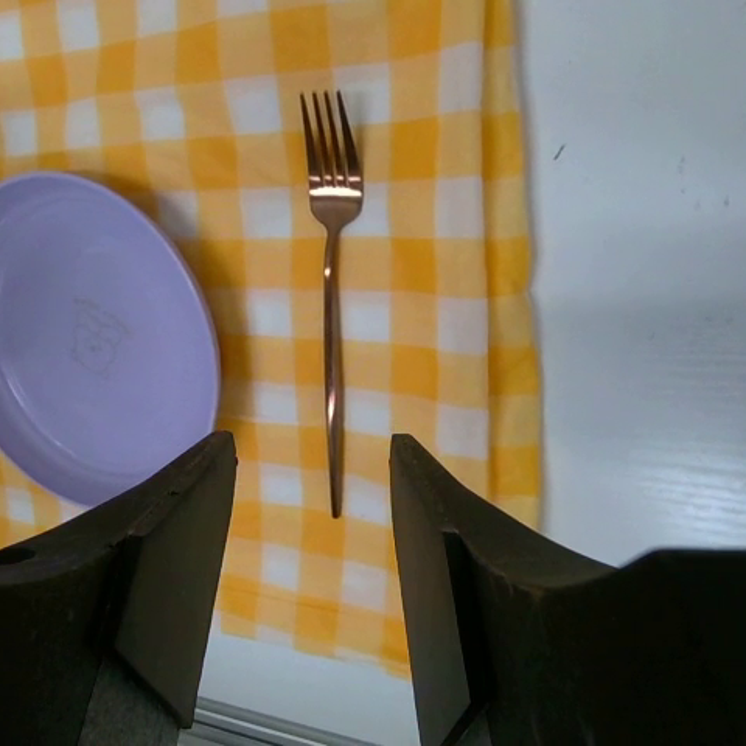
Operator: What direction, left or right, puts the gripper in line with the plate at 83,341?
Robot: Left for the plate at 83,341.
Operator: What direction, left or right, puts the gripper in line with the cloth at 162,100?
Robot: Left for the cloth at 162,100.
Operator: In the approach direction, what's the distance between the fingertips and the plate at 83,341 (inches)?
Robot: Roughly 6.7 inches.
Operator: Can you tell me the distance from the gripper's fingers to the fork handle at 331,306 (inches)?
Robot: Around 6.4 inches, I'd say.
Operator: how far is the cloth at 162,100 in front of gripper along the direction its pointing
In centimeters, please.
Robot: That'd be 21.8 centimeters.
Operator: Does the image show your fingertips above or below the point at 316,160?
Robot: In the image, the fingertips are below the point at 316,160.
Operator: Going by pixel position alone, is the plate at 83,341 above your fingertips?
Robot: Yes.
